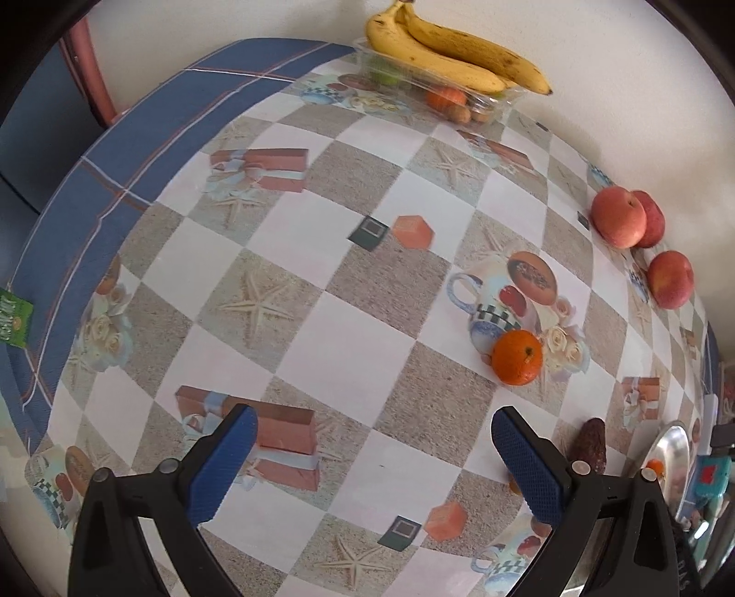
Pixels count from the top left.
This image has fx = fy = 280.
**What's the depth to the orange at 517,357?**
About 15.4 centimetres.

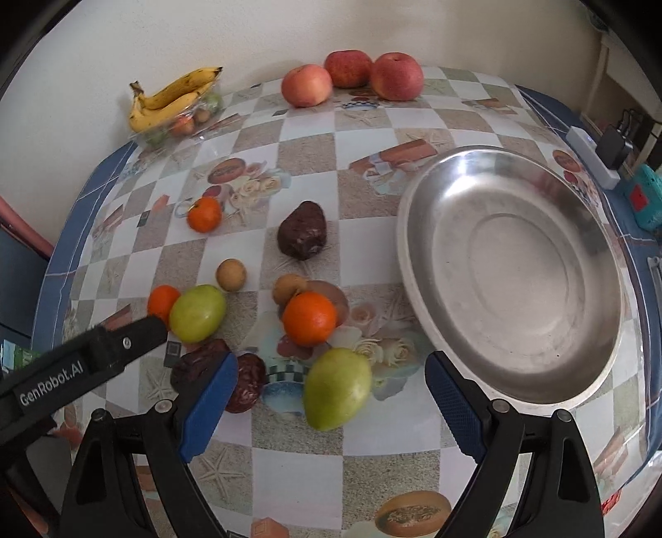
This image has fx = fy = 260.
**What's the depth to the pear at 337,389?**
About 13.0 centimetres.

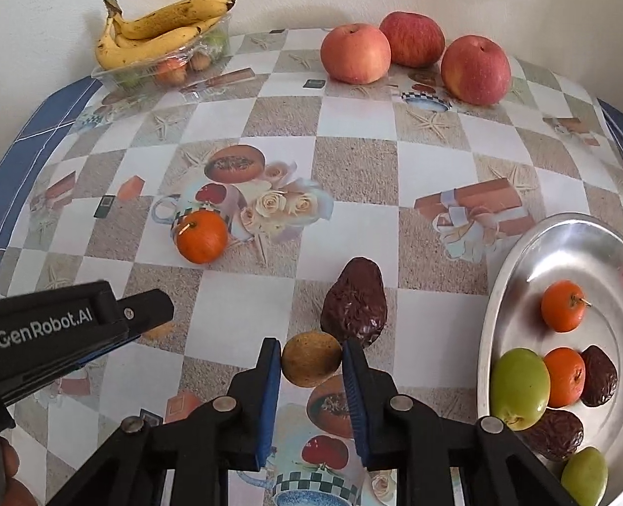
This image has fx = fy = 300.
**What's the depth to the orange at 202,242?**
About 18.5 centimetres.

